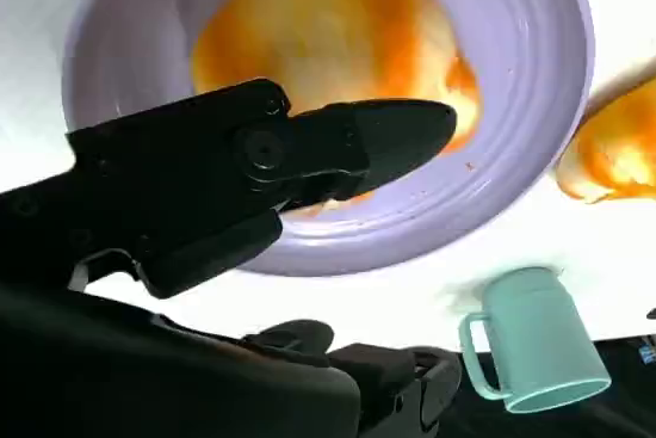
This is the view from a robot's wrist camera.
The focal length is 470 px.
Find the true width of the teal mug at (549, 365). (Unit: cm) 9.4
Can you tell how far the teal mug at (549, 365) is from the camera? (Unit: cm) 32.3
Distance of the plate at (525, 34) relative to the teal mug at (549, 365)? (Unit: cm) 22.5
